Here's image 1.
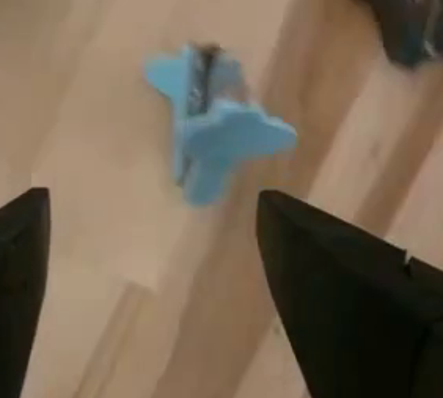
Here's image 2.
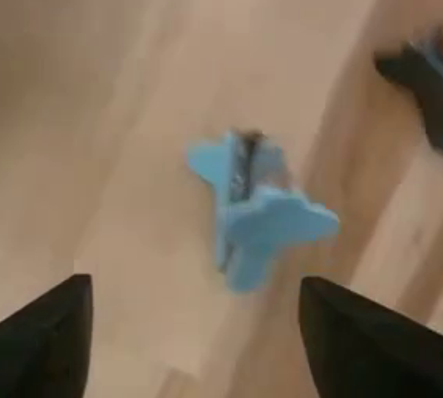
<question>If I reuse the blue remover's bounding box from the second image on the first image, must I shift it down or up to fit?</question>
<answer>Up</answer>
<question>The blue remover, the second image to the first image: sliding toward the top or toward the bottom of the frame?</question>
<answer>Toward the top</answer>
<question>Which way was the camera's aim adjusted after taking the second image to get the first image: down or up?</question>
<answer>Down</answer>
